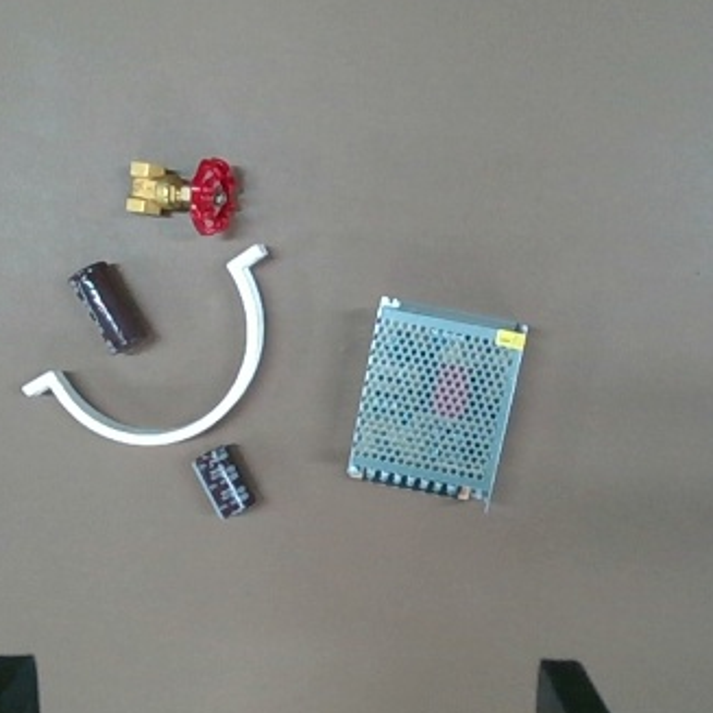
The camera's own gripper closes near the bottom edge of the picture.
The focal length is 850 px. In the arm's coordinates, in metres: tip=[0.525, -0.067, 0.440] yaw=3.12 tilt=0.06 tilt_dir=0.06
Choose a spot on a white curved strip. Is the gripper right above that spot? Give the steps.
White curved strip: at (151, 439)
Going straight down, the gripper lands at: (363, 420)
Gap right in the image: about -0.150 m
Gap up in the image: about -0.013 m
Image right, in the arm's axes = (cos(yaw), sin(yaw)) = (cos(3.12), sin(3.12)) = (-1.000, 0.022)
Image up, in the arm's axes = (-sin(yaw), cos(yaw)) = (-0.022, -1.000)
Move = gap right * image right + gap up * image up = -0.150 * (-1.000, 0.022) + (-0.013) * (-0.022, -1.000) = (0.150, 0.010) m
Target = tip + move = (0.525, -0.067) + (0.150, 0.010) = (0.675, -0.057) m
Distance to move = sqrt(0.150^2 + 0.010^2) = 0.150 m
Lined up (within 0.02 m)? 0.150 >= 0.02, so no
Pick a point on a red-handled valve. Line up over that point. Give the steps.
Red-handled valve: at (201, 192)
Going straight down, the gripper lands at: (363, 420)
Gap right in the image: about -0.102 m
Gap up in the image: about 0.153 m
Image right, in the arm's axes = (cos(yaw), sin(yaw)) = (cos(3.12), sin(3.12)) = (-1.000, 0.022)
Image up, in the arm's axes = (-sin(yaw), cos(yaw)) = (-0.022, -1.000)
Move = gap right * image right + gap up * image up = -0.102 * (-1.000, 0.022) + 0.153 * (-0.022, -1.000) = (0.099, -0.155) m
Target = tip + move = (0.525, -0.067) + (0.099, -0.155) = (0.624, -0.222) m
Distance to move = sqrt(0.099^2 + (-0.155)^2) = 0.184 m
Lined up before moving (within 0.02 m)? 0.184 >= 0.02, so no
